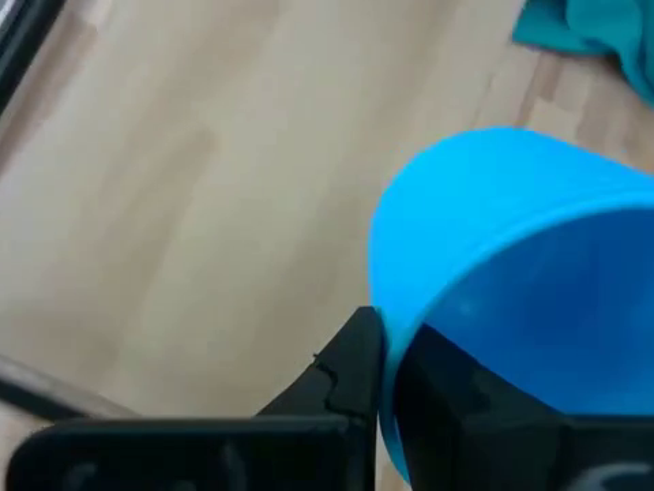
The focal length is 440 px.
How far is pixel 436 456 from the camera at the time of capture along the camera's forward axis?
6.5cm

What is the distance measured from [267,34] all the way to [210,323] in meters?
0.17

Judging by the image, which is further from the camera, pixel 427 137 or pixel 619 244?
pixel 427 137

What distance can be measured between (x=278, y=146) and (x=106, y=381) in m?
0.16

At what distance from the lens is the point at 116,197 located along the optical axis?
0.25m

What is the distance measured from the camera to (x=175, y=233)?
24.7 centimetres

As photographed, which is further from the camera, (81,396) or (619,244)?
(81,396)

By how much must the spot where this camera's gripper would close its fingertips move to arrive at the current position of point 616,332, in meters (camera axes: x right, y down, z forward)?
(0.079, 0.007, 0.028)

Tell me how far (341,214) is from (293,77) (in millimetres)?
87

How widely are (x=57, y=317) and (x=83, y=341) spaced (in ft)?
0.06

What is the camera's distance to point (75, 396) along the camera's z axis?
0.23 m

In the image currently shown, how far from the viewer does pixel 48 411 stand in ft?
0.76

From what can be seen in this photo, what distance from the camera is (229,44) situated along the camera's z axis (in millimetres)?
261

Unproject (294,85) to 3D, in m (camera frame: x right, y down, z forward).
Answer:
(-0.019, -0.094, 0.261)

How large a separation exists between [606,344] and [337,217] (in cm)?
15.1

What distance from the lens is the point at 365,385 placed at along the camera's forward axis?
67mm

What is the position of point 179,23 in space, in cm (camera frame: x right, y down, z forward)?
(-8.6, -12.9, 26.1)

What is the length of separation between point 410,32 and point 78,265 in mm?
238

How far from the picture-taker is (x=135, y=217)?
0.810 feet

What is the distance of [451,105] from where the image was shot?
269 mm

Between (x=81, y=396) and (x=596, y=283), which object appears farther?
(x=81, y=396)

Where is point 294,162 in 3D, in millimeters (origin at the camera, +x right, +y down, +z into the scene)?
(-18, -47, 256)

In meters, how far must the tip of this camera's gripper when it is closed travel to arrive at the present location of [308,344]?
0.14

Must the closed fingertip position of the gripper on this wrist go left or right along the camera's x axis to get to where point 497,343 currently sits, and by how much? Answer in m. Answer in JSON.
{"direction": "right", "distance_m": 0.046}

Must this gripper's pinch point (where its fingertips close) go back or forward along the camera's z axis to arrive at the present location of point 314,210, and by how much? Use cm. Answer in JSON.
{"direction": "forward", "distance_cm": 14.5}
